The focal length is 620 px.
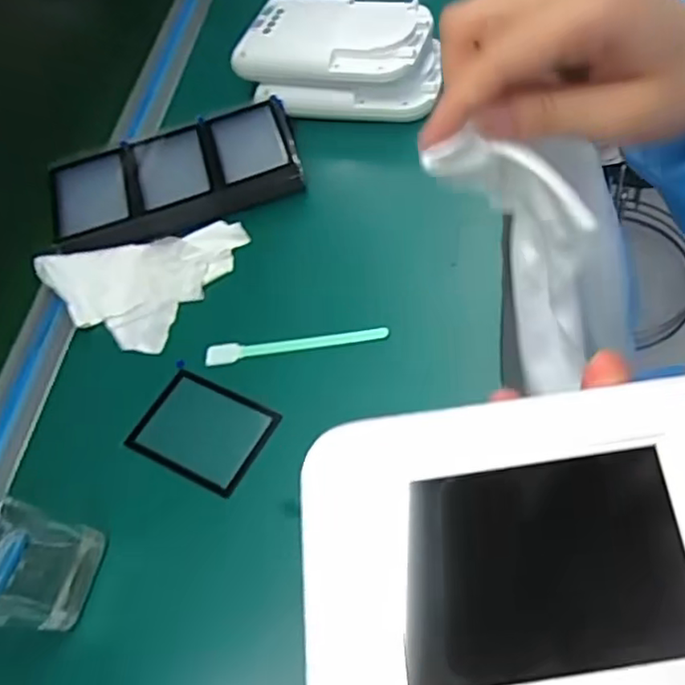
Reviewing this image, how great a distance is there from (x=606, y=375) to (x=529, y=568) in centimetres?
6.2

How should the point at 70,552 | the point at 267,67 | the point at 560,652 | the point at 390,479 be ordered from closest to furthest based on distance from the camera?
1. the point at 560,652
2. the point at 390,479
3. the point at 70,552
4. the point at 267,67

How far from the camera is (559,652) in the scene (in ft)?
0.479

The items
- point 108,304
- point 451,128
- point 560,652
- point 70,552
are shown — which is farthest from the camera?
point 108,304

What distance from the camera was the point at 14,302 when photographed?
83.5 cm

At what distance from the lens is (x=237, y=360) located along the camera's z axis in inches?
17.16

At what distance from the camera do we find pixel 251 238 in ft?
1.609

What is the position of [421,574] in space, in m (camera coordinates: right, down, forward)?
(0.022, 0.062, 0.164)

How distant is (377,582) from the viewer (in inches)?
6.57

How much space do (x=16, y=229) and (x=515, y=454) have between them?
0.772m

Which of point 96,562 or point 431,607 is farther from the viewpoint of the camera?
point 96,562

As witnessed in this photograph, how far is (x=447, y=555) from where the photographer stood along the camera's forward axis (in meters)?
0.164

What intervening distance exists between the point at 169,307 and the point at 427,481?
1.116 ft

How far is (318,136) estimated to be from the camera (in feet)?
1.778

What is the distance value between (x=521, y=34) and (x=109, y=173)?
1.323ft

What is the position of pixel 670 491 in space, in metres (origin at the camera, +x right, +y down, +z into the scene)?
(0.091, 0.042, 0.157)

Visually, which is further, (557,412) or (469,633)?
(557,412)

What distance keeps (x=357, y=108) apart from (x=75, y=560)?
376mm

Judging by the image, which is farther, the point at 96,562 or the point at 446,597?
the point at 96,562

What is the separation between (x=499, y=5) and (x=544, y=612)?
20.2 cm

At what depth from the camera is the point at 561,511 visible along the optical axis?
16.1 cm

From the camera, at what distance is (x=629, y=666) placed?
0.140 m

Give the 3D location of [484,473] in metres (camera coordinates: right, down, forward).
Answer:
(0.041, 0.037, 0.168)
